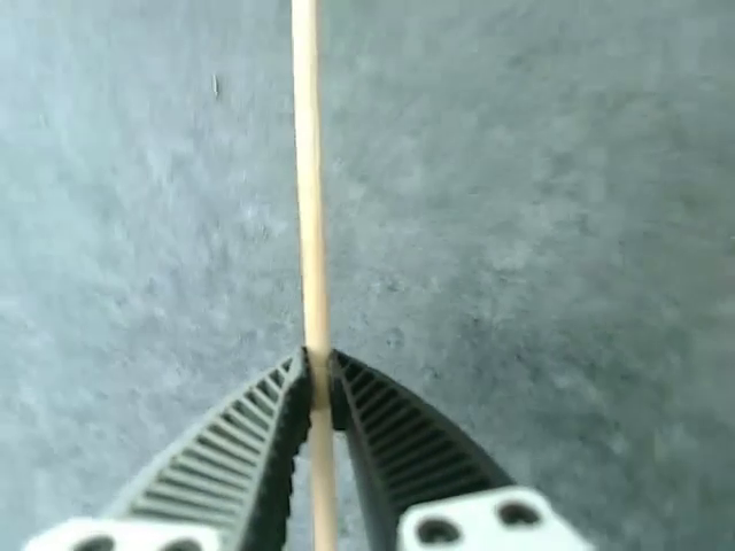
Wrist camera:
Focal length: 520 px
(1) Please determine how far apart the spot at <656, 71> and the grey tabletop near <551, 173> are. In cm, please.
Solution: ~6 centimetres.
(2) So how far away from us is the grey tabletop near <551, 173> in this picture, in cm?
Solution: ~19 centimetres.
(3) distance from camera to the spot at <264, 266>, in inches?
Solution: ~8 inches.
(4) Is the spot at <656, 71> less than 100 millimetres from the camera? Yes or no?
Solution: No.
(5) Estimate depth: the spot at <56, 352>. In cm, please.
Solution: ~20 centimetres.
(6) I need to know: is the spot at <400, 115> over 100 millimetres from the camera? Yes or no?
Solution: Yes.
